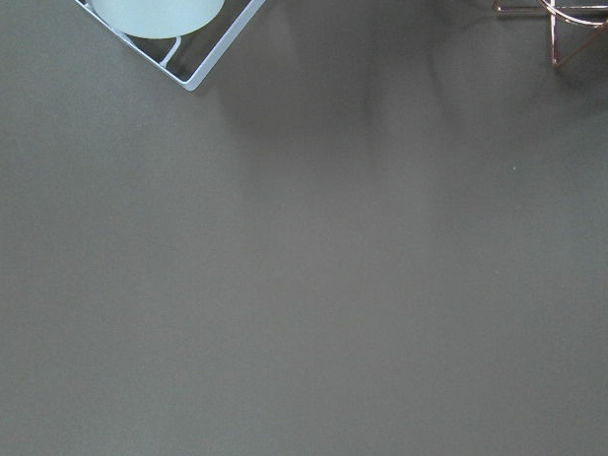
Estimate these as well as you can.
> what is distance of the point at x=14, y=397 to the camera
around 33.5 centimetres
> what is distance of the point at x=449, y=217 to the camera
around 32.2 centimetres
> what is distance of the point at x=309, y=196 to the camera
around 33.1 centimetres
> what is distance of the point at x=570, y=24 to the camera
around 32.6 centimetres
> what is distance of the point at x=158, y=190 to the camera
around 34.1 centimetres
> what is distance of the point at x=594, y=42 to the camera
around 32.5 centimetres
